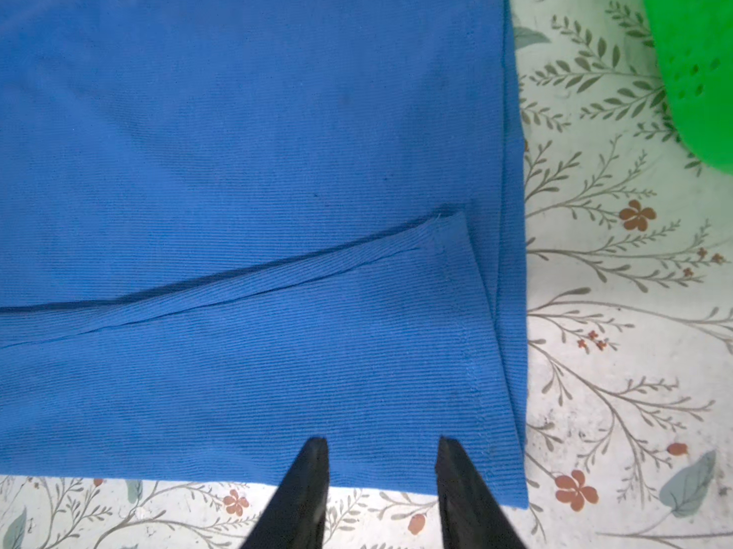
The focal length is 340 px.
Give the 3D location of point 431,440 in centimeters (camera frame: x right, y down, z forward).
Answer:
(3.3, 7.8, 16.8)

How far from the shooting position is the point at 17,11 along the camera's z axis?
214 millimetres

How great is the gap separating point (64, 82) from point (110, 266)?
0.11 metres

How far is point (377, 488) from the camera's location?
17.5 cm

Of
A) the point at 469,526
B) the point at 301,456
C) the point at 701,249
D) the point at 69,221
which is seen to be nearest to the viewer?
the point at 469,526

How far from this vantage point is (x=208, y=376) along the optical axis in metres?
0.19

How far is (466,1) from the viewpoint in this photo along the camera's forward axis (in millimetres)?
164

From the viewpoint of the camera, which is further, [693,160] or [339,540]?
[339,540]

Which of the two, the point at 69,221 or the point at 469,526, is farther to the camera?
the point at 69,221

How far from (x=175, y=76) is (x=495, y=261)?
7.99 inches

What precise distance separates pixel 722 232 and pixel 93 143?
33.4 centimetres

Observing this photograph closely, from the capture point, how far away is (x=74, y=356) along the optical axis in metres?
0.20

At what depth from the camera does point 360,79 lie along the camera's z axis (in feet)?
0.58

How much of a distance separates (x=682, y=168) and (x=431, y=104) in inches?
4.77

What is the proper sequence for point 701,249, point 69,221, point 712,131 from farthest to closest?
point 69,221 → point 701,249 → point 712,131

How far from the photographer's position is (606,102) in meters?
0.15

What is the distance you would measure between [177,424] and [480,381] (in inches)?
6.52

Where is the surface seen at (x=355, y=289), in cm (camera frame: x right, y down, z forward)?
(-0.5, 0.7, 17.3)

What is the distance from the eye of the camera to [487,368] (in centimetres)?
16.1

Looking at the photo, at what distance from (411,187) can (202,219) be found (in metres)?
0.12

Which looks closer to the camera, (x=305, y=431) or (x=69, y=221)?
(x=305, y=431)

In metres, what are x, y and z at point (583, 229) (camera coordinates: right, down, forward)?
(0.105, -0.021, 0.156)

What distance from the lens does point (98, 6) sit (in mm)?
205
